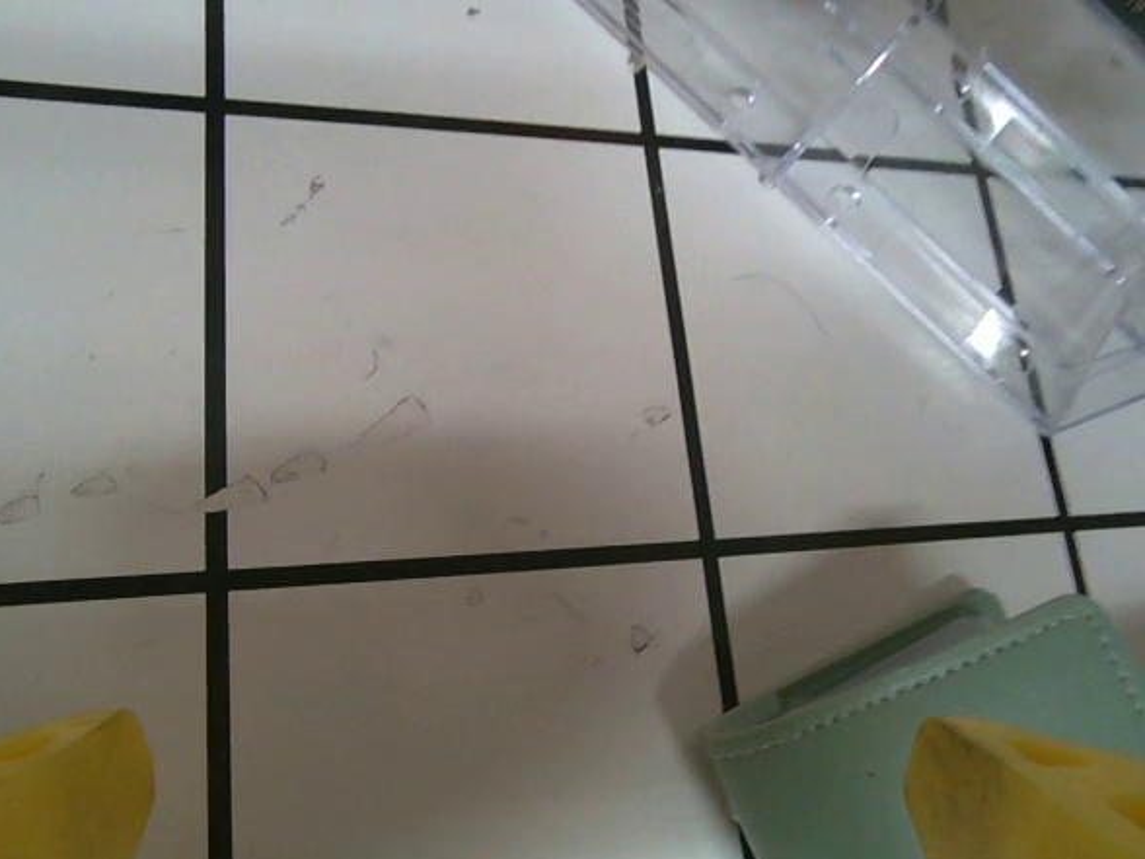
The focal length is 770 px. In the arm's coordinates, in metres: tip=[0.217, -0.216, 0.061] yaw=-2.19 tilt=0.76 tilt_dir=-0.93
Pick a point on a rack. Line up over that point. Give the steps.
Rack: pixel (931, 195)
Spot straight below the gripper: (447, 723)
Offset right in the image ≈ 0.128 m
Offset up in the image ≈ 0.133 m
Image right, in the arm's axes = (cos(yaw), sin(yaw)) = (cos(-2.19), sin(-2.19)) = (-0.580, -0.814)
Image up, in the arm's axes = (-sin(yaw), cos(yaw)) = (0.814, -0.580)
Move = offset right × image right + offset up × image up = 0.128 × (-0.580, -0.814) + 0.133 × (0.814, -0.580) = (0.034, -0.181) m
Target = tip + move = (0.217, -0.216) + (0.034, -0.181) = (0.251, -0.397) m
Length of the move = √(0.034² + (-0.181)²) = 0.184 m
Lined up before moving (within 0.02 m)? 0.184 ≥ 0.02, so no
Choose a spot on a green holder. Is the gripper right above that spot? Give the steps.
Green holder: pixel (834, 799)
Spot straight below the gripper: (447, 723)
Offset right in the image ≈ 0.063 m
Offset up in the image ≈ -0.011 m
Image right, in the arm's axes = (cos(yaw), sin(yaw)) = (cos(-2.19), sin(-2.19)) = (-0.580, -0.814)
Image up, in the arm's axes = (-sin(yaw), cos(yaw)) = (0.814, -0.580)
Move = offset right × image right + offset up × image up = 0.063 × (-0.580, -0.814) + (-0.011) × (0.814, -0.580) = (-0.045, -0.045) m
Target = tip + move = (0.217, -0.216) + (-0.045, -0.045) = (0.172, -0.261) m
Length of the move = √((-0.045)² + (-0.045)²) = 0.064 m
Lined up (within 0.02 m)? 0.064 ≥ 0.02, so no
